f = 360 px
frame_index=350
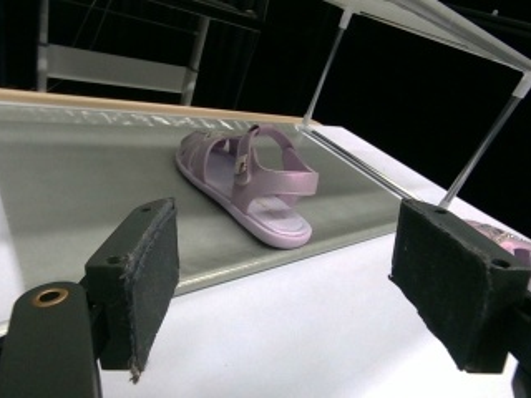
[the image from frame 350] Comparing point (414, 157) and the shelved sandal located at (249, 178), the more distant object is point (414, 157).
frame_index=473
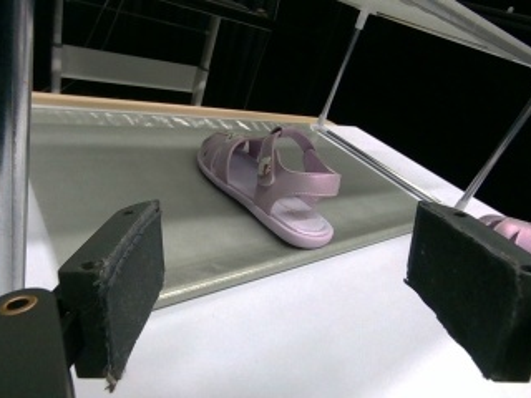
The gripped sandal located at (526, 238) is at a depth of 31.3cm.
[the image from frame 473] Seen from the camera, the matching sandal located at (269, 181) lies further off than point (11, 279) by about 14.9cm.
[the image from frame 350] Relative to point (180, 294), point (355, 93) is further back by 137.5cm.
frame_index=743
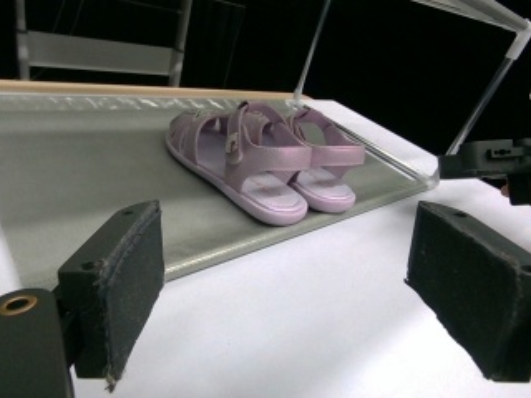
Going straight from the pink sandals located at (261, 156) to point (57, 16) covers 196.0cm.
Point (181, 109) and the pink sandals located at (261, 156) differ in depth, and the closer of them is the pink sandals located at (261, 156).
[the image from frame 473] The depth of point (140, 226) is 8.6cm.
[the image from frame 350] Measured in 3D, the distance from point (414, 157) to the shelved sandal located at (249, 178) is 129.6cm.
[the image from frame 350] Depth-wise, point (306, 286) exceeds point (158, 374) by 9.3cm.
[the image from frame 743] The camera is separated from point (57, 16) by 171.1cm.
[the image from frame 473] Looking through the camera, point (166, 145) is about 38.3cm away.
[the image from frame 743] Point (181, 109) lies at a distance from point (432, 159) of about 37.3cm.
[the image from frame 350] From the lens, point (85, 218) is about 25.1cm away.
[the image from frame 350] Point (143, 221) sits 8.6cm from the camera.
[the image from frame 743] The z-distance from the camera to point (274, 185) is 30.7cm.
